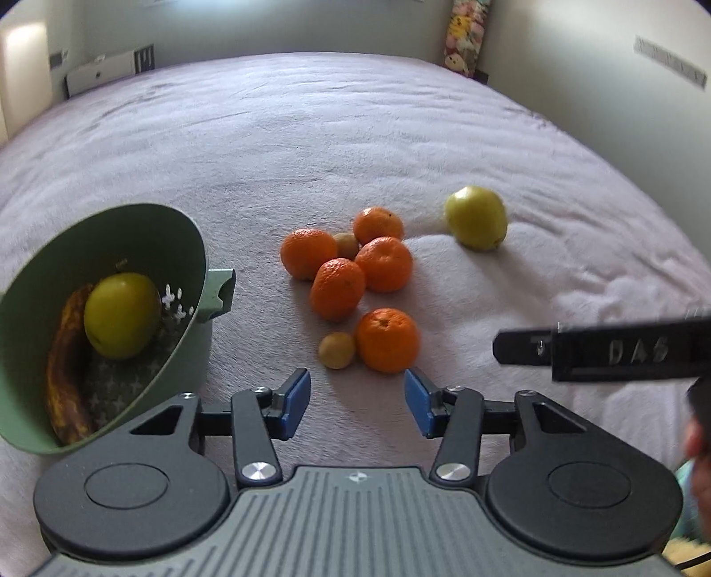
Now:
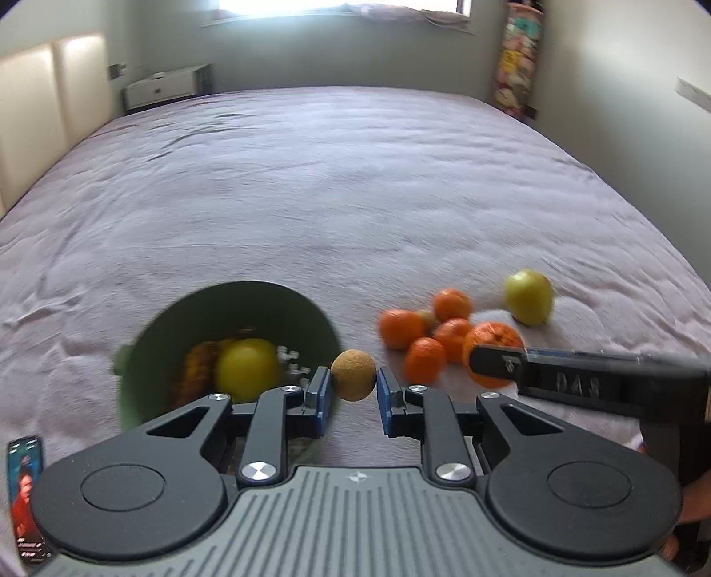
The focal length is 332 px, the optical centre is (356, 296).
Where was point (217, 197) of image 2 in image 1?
[133, 154]
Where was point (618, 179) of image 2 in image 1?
[575, 138]
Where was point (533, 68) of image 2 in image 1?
[483, 32]
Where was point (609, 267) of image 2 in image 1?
[570, 199]
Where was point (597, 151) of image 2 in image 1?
[551, 110]
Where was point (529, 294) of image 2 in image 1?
[476, 212]
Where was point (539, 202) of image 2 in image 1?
[486, 139]
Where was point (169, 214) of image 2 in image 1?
[85, 176]
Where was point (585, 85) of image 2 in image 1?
[538, 47]
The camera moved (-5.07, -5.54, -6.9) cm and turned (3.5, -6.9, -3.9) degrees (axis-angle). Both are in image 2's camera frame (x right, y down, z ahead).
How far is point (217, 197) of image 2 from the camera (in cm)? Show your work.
Match in image 1: (133, 154)
Lens distortion: too large to triangulate
Depth: about 56.6 cm
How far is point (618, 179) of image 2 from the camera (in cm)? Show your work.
Match in image 1: (575, 138)
Lens distortion: too large to triangulate
Depth: about 141.3 cm
